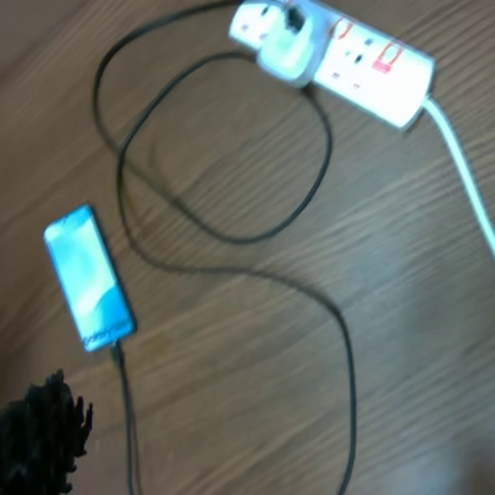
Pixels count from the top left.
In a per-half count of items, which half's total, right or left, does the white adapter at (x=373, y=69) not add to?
left
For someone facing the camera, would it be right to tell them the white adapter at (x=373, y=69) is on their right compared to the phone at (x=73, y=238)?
no
